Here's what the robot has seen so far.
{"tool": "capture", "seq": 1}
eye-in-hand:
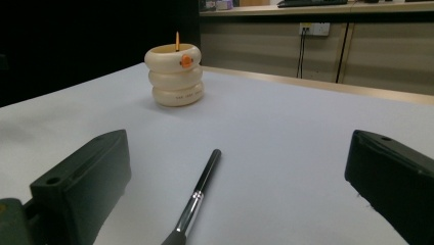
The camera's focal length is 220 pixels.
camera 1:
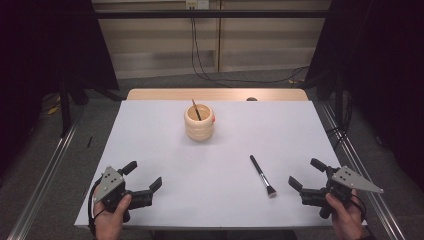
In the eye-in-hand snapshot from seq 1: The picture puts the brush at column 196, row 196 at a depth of 21.5 cm.
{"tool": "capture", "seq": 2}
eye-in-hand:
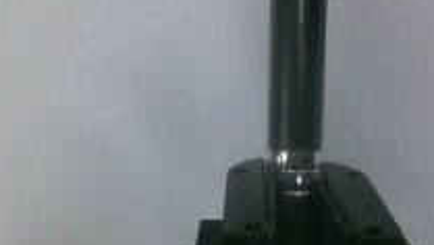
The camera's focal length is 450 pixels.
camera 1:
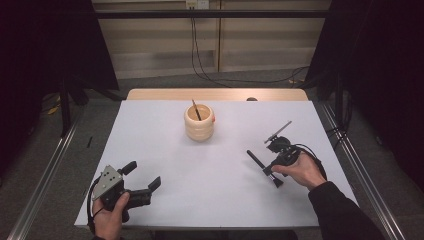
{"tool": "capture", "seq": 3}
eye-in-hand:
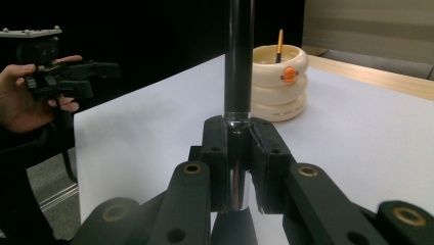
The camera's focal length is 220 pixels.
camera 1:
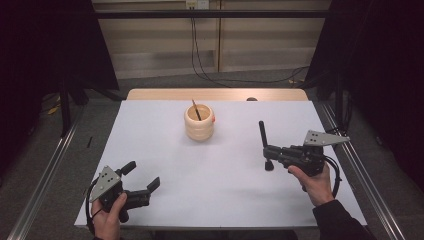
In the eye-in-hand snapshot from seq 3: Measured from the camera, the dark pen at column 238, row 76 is 7.9 cm away.
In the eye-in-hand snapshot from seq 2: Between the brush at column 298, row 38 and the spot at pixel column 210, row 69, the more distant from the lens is the spot at pixel column 210, row 69.
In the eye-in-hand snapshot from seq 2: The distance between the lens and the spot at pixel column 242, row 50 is 14.1 cm.
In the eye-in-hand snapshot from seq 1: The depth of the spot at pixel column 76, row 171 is 6.1 cm.
